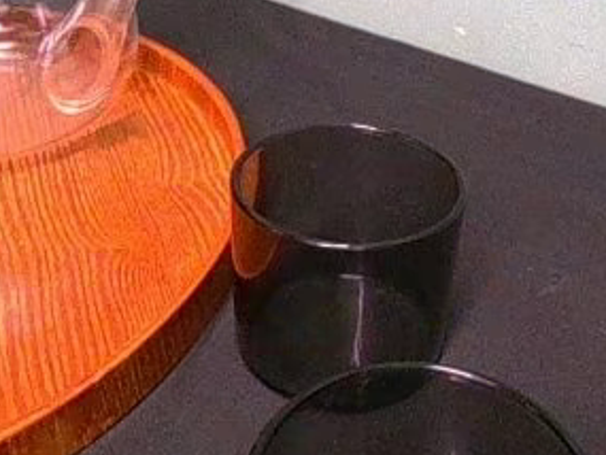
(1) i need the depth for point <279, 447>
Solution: About 176 mm
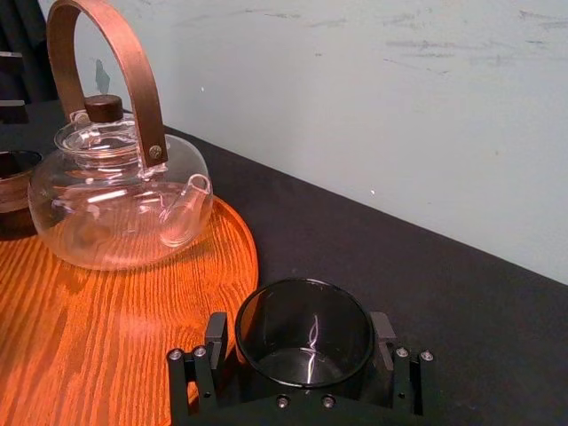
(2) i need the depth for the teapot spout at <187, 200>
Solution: About 248 mm
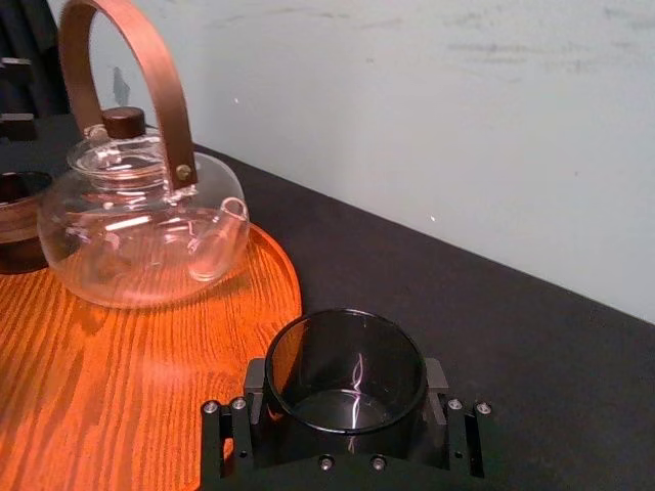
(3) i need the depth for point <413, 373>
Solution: About 178 mm
